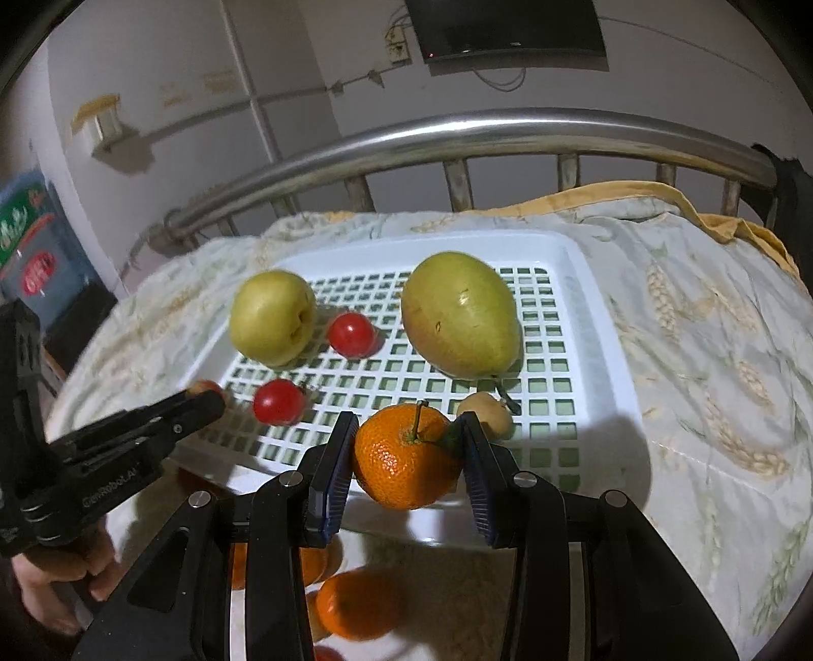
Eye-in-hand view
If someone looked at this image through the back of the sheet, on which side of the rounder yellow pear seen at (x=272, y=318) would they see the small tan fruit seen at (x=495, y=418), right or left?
left
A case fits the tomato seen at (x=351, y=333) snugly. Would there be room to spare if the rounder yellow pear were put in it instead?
no
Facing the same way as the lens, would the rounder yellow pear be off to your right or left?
left
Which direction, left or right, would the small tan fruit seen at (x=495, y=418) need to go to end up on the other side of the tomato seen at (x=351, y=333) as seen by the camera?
left
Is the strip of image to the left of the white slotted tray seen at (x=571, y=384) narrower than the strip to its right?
no
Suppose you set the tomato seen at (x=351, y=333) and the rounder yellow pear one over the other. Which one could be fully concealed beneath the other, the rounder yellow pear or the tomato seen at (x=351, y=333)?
the tomato
